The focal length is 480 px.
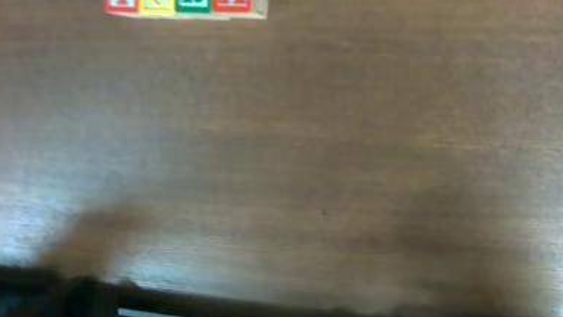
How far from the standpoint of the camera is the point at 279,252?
39.0cm

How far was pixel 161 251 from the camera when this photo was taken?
1.408 ft

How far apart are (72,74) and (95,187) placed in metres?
0.101

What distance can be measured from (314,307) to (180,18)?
0.251m

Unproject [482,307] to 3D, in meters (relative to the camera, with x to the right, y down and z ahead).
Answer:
(0.147, 0.109, 0.340)

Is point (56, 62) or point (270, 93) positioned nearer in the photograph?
point (270, 93)

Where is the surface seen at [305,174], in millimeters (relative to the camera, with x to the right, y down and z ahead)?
(20, 12, 372)

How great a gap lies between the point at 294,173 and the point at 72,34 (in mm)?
228

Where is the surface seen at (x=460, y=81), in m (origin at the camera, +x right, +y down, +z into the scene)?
(0.125, -0.053, 0.321)

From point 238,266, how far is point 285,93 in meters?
0.148

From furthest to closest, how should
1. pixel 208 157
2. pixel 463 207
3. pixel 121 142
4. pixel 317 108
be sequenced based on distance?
1. pixel 121 142
2. pixel 208 157
3. pixel 317 108
4. pixel 463 207

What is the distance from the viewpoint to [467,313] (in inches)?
13.57

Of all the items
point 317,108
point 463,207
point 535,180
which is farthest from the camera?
point 317,108

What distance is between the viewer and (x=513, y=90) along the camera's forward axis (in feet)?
1.014

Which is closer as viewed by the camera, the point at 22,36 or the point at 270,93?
the point at 270,93

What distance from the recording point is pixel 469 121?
0.323m

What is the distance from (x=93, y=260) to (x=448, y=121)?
33.4 cm

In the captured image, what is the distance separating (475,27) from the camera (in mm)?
311

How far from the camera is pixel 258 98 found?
376mm

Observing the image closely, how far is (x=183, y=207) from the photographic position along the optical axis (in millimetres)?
415

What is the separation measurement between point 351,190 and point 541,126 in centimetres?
14.2

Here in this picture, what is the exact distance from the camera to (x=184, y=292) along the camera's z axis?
1.402ft

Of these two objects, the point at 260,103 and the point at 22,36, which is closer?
the point at 260,103
